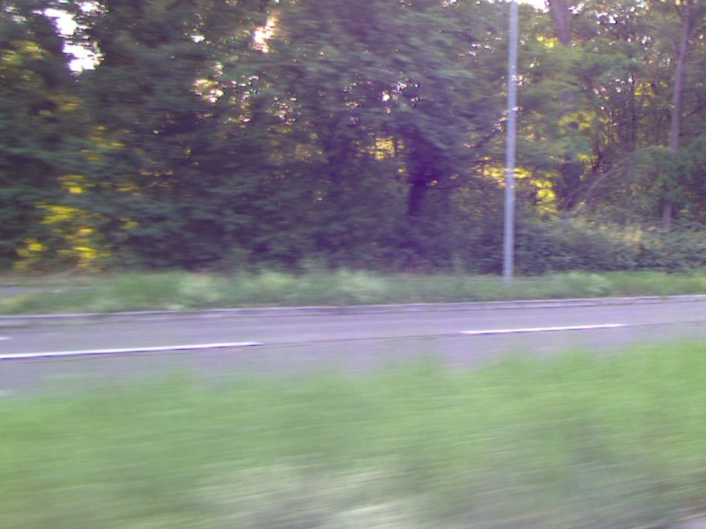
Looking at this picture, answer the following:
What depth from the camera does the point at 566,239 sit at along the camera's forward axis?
939 inches

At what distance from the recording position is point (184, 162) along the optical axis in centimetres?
1867

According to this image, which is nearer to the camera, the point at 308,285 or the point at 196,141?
the point at 308,285

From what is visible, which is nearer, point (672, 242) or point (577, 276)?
point (577, 276)

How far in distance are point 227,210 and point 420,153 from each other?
4.84 meters

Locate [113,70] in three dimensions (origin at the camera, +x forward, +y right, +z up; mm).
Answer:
(18083, -5239, 4159)

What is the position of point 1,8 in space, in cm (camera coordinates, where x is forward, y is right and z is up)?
(1644, -693, 492)

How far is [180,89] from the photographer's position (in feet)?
59.0

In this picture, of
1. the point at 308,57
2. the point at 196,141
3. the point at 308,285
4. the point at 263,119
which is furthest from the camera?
the point at 263,119

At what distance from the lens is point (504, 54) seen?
66.1 feet

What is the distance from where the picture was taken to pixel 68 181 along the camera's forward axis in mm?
17854

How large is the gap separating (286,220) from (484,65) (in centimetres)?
625

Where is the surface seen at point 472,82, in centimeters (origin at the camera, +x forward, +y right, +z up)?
(1868, 288, 422)

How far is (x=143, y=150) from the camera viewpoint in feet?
68.7

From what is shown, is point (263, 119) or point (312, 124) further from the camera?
point (263, 119)

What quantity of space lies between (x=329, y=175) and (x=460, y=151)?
3376mm

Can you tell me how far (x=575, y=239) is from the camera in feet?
77.7

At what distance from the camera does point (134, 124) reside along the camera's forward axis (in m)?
18.0

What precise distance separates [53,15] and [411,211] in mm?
10234

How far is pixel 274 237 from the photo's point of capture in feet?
64.0

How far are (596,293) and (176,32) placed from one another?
35.6ft

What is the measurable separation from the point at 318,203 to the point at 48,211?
20.1 feet

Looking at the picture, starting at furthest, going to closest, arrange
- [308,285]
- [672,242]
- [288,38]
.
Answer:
[672,242] > [288,38] > [308,285]
